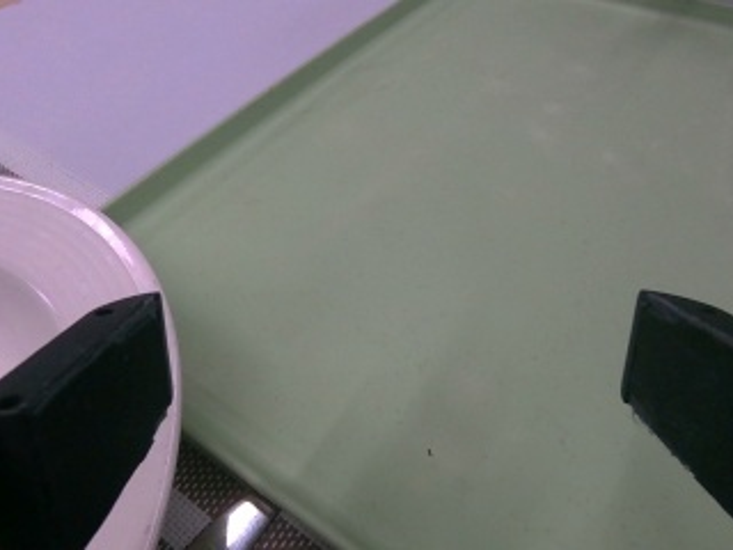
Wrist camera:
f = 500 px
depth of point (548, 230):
22.1 centimeters
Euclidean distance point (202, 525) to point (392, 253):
12.1 centimeters
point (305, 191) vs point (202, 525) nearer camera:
point (202, 525)
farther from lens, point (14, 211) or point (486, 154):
point (486, 154)
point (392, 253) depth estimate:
20.9 centimeters
